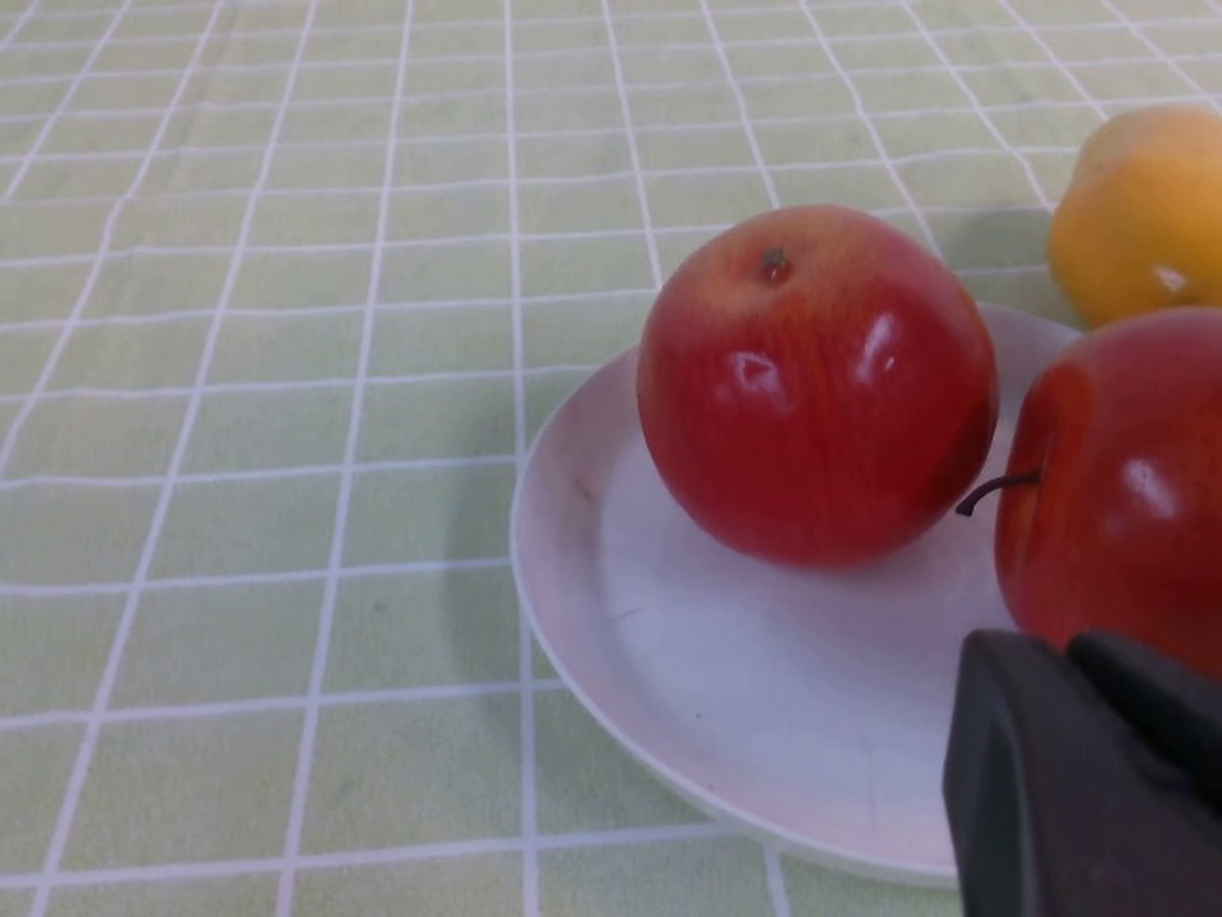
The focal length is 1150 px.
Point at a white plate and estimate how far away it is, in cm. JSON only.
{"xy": [787, 696], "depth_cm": 25.4}
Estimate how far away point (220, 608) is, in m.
0.283
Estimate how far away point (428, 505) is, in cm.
30.8
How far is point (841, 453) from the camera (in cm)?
23.0
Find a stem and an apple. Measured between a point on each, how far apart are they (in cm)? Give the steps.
Stem: at (986, 488), depth ≈ 24.8 cm
Apple: at (816, 362), depth ≈ 22.7 cm
Difference across the image ≈ 4.7 cm
Depth difference = 24.8 - 22.7 = 2.1 cm
Distance = sqrt(difference across the image^2 + depth difference^2) = sqrt(4.7^2 + 2.1^2) = 5.1 cm
